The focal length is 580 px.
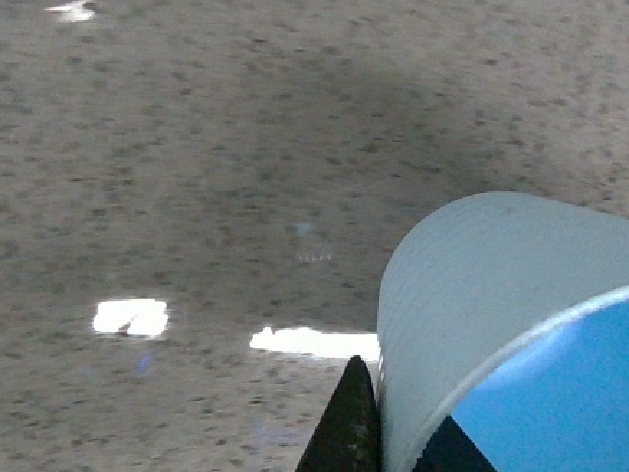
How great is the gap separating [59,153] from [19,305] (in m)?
0.044

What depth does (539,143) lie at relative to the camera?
184mm

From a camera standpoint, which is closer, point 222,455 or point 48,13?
point 48,13

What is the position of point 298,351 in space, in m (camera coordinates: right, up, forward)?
(-0.005, -0.036, 0.177)

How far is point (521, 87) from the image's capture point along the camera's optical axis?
18.1cm

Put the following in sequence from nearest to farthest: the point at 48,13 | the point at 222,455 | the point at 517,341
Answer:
1. the point at 517,341
2. the point at 48,13
3. the point at 222,455

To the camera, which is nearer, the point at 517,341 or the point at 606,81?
the point at 517,341

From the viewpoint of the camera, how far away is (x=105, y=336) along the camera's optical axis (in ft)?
0.545

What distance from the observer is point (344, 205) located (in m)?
0.175

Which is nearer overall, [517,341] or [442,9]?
[517,341]

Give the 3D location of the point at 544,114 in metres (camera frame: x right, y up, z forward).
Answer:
(0.073, 0.038, 0.183)

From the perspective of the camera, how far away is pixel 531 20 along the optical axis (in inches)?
7.07

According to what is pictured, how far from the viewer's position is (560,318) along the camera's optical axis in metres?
0.062

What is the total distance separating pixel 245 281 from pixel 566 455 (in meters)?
0.098

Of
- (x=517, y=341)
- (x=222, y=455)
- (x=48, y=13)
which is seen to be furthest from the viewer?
(x=222, y=455)

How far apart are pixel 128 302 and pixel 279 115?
70mm

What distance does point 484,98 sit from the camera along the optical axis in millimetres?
179

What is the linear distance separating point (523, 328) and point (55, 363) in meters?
0.143

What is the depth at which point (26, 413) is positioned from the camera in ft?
0.539

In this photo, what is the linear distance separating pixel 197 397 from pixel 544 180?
0.129m

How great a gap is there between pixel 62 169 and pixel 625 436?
0.159m

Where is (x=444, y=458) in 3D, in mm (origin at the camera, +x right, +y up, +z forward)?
(16, -28, 71)

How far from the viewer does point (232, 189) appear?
169 mm
